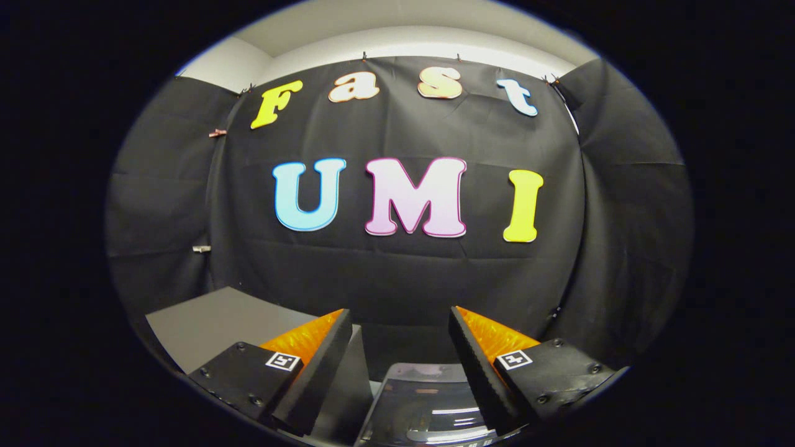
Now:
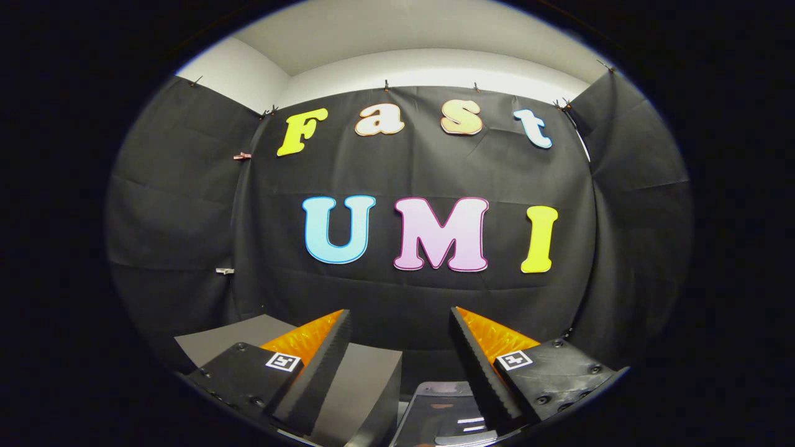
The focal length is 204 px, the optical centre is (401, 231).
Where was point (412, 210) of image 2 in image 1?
[383, 170]
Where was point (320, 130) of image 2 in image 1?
[293, 101]
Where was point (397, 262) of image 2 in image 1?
[369, 226]
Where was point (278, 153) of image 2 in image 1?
[252, 125]
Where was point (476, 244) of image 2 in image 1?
[453, 207]
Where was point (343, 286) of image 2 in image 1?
[314, 255]
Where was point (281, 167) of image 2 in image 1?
[254, 139]
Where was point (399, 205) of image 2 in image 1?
[370, 166]
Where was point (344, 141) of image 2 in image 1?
[316, 109]
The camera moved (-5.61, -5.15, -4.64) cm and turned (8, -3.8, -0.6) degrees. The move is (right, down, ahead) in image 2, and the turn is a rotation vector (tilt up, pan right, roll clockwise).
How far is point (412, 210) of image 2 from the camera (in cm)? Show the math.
Match in image 1: (383, 170)
Lens distortion: too large to triangulate
Estimated depth ≈ 79.7 cm
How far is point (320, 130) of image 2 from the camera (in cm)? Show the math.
Match in image 1: (293, 101)
Lens distortion: too large to triangulate
Estimated depth ≈ 89.5 cm
